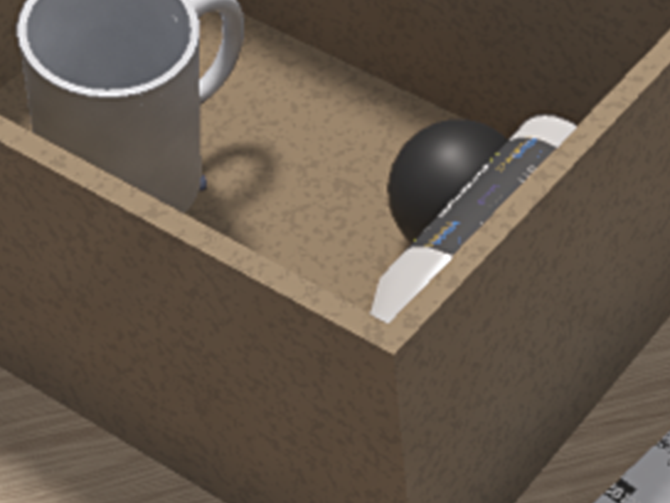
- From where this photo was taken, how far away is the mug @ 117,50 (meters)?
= 0.899
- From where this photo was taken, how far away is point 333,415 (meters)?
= 0.683
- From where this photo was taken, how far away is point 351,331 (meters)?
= 0.635
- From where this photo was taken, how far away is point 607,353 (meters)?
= 0.799
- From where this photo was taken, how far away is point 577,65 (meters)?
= 0.862
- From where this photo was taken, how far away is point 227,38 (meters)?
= 0.901
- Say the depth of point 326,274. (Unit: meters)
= 0.880
